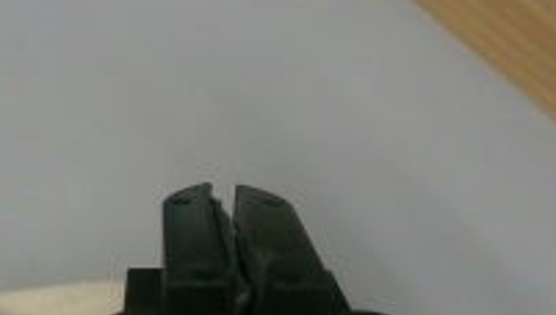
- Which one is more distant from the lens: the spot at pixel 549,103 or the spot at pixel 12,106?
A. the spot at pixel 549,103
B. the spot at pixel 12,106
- A. the spot at pixel 549,103
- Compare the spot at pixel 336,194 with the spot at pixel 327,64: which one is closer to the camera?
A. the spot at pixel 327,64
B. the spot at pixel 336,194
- B. the spot at pixel 336,194
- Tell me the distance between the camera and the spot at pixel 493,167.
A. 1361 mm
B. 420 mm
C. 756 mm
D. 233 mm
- D. 233 mm
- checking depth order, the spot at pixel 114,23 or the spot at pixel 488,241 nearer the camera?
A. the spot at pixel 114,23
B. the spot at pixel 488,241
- B. the spot at pixel 488,241
